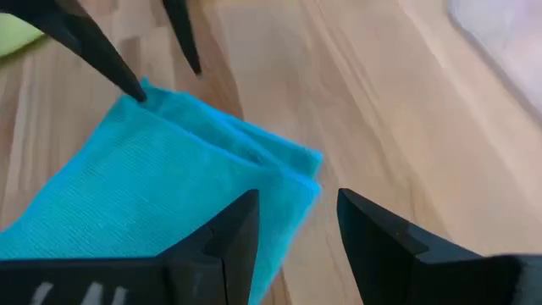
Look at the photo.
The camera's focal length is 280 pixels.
quick check: pixel x=528, y=284 or pixel x=310, y=132 closer to cam?
pixel x=528, y=284
Pixel x=265, y=150 closer than pixel x=171, y=19?
nope
How long would a straight line from pixel x=337, y=228 to pixel x=310, y=132 be?
0.06 m
What's the depth of pixel x=441, y=135 in this frame?
0.16 m
Let me know the depth of pixel x=422, y=124.
0.17 m
What's the camera's distance to pixel x=337, y=228?
0.15 m
